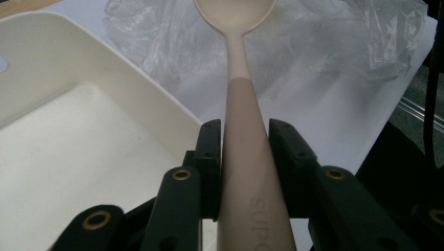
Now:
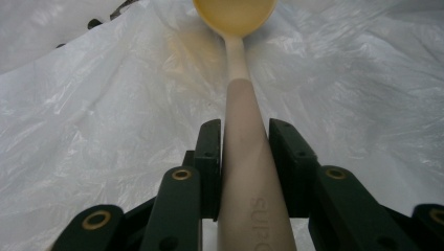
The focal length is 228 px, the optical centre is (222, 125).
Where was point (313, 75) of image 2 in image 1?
[315, 29]
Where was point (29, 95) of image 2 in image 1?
[171, 23]
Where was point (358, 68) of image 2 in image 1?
[342, 28]
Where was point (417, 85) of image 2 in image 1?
[374, 39]
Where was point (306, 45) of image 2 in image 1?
[314, 14]
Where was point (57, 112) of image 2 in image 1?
[185, 31]
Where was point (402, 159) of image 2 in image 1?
[354, 68]
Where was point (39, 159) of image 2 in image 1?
[182, 47]
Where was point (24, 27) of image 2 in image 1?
out of view
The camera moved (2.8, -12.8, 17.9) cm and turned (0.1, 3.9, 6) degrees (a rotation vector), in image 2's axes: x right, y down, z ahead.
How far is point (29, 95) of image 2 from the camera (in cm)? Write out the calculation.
Match in image 1: (171, 23)
Lens distortion: small
Without the rotation = (171, 23) rotated by (-0.1, -3.9, -6) degrees = (144, 28)
Parallax in x = 144 - 29 = 115 px
Pixels from centre = 144 - 222 = -78 px
Depth = (focal length * move right - pixels from centre * move ahead) / parallax = (228 * 2.8 - (-78) * 17.9) / 115 = (638.4 - (-1396.2)) / 115 = 2034.6 / 115 = 17.7 cm
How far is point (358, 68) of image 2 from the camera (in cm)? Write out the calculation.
Match in image 1: (342, 28)
Lens distortion: small
Without the rotation = (342, 28) rotated by (-0.1, -3.9, -6) degrees = (313, 21)
Parallax in y = 21 - 68 = -47 px
Pixels from centre = 21 - 125 = -104 px
Depth = (focal length * move down - pixels from centre * move ahead) / parallax = (228 * (-12.8) - (-104) * 17.9) / (-47) = (-2918.4 - (-1861.6)) / (-47) = -1056.8 / (-47) = 22.5 cm
